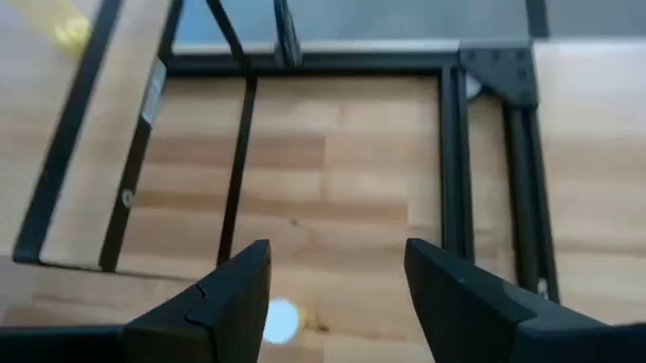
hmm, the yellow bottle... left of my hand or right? Left.
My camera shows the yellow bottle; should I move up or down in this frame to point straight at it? Up.
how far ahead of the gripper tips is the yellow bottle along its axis 13.4 cm.
